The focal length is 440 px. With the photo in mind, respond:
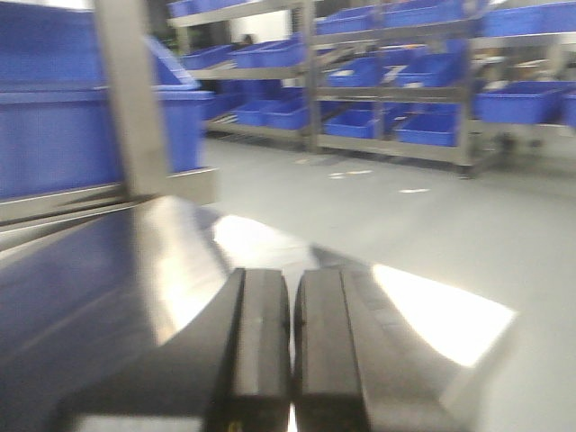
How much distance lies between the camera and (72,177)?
714 millimetres

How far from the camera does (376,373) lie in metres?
0.07

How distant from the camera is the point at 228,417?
0.250 ft

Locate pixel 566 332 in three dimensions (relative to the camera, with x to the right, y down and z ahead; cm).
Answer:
(94.1, 44.3, 145.4)

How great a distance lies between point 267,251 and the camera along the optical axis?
0.52 m

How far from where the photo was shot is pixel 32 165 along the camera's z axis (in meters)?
0.68

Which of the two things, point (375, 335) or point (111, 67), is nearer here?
point (375, 335)

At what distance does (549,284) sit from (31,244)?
177.1 centimetres

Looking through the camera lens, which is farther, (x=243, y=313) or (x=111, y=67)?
(x=111, y=67)

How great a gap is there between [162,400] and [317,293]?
4.6 centimetres

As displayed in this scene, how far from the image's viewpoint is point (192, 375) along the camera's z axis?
0.07 m

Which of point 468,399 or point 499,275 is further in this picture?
point 499,275

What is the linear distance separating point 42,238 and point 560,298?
1.71 m

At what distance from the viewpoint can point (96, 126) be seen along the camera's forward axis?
2.416 feet

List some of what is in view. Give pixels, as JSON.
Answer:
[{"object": "bench", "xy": [136, 262]}]

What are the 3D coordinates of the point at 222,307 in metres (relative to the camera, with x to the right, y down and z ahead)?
(-0.012, 0.025, 0.100)

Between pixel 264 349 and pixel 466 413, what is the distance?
309 mm

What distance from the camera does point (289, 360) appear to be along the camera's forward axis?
8.8 centimetres
